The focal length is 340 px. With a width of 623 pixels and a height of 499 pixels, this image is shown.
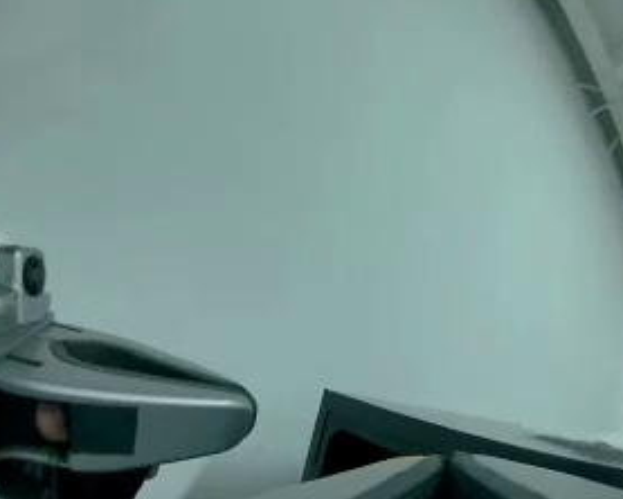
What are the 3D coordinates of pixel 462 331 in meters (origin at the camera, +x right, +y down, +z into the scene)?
(0.354, 0.200, 0.747)

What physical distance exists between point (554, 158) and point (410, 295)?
1.00 m

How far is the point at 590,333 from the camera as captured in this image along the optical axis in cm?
125.2

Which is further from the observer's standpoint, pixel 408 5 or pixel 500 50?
pixel 500 50

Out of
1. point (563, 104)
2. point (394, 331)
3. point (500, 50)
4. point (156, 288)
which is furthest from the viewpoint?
point (563, 104)

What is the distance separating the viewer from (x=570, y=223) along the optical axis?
1.16m

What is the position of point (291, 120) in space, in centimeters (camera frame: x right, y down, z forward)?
(-4.0, -21.2, 57.2)

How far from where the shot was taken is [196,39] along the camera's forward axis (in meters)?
0.51

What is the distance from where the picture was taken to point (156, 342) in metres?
0.45

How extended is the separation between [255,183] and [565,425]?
1.53 m

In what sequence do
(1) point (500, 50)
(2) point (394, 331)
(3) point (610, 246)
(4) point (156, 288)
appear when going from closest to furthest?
(4) point (156, 288) < (2) point (394, 331) < (1) point (500, 50) < (3) point (610, 246)

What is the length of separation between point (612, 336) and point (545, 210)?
126.7cm

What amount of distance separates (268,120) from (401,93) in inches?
12.71

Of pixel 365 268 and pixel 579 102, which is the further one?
pixel 579 102

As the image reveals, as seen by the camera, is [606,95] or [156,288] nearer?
[156,288]

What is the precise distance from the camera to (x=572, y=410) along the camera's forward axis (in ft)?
3.65

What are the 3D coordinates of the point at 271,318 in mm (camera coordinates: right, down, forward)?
(-63, 102, 528)

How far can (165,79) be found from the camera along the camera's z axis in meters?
0.48

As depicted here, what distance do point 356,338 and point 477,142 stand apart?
63.4 cm

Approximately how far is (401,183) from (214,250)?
1.271 ft

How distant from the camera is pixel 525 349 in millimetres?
909

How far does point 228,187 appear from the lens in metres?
0.52

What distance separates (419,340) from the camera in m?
0.67
